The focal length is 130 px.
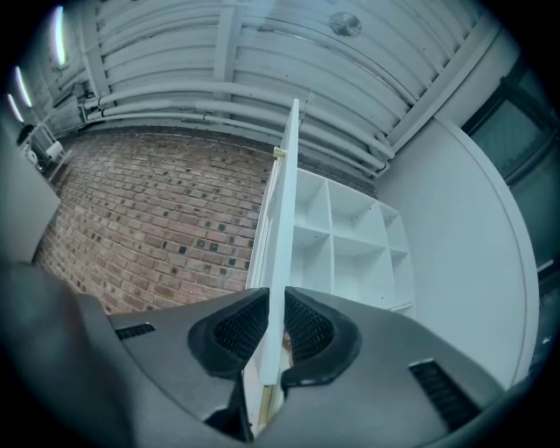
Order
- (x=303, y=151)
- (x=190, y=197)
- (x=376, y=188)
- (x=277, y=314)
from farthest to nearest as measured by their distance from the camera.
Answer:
(x=376, y=188) → (x=303, y=151) → (x=190, y=197) → (x=277, y=314)

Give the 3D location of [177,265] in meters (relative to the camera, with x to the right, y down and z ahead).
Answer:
(-0.520, 0.227, 0.568)

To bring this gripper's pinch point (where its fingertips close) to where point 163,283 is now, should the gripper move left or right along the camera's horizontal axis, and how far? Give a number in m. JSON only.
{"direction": "left", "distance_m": 0.574}

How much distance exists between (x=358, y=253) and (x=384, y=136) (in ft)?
4.949

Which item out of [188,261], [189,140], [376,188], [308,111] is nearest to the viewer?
[188,261]

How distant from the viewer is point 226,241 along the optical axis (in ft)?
2.292

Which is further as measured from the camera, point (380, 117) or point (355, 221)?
point (380, 117)

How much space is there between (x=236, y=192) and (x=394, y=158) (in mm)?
1696

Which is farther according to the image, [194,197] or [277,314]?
[194,197]

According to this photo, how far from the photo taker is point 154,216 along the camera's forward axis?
2.041 ft

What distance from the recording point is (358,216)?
869mm

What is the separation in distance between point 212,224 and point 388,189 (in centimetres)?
172.9

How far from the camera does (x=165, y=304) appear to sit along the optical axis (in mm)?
470

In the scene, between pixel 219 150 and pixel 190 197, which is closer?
pixel 190 197

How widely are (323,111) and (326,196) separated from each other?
0.796m

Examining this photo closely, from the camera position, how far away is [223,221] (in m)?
0.741

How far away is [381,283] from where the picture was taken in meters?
0.577

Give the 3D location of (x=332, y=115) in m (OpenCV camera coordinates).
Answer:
(0.443, -0.862, 0.856)

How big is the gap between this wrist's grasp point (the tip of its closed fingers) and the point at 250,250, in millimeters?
637

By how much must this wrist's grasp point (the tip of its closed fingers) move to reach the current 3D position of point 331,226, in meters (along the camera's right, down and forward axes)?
(0.228, -0.033, 0.423)

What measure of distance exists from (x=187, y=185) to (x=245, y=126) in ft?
2.310

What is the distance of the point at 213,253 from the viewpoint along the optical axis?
65.4 cm

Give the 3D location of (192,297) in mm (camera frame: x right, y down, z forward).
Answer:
(-418, 375, 531)

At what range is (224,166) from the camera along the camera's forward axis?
35.82 inches

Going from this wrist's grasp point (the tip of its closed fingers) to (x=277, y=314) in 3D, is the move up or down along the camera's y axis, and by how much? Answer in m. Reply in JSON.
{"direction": "down", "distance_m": 0.033}

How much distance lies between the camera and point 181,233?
641 millimetres

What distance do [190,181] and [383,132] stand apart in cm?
203.1
